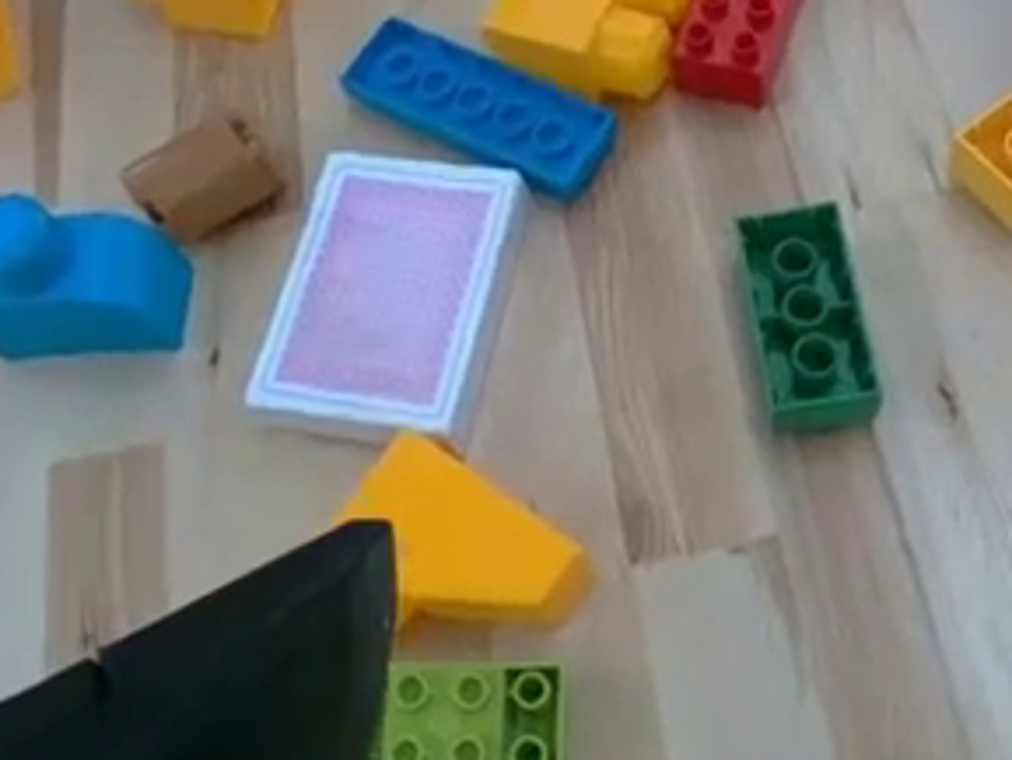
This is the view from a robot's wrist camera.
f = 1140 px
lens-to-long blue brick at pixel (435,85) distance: 39.6 centimeters
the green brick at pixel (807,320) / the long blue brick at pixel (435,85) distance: 15.7 centimeters
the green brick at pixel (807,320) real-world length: 6.9 centimeters
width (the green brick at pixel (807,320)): 3.1 centimeters
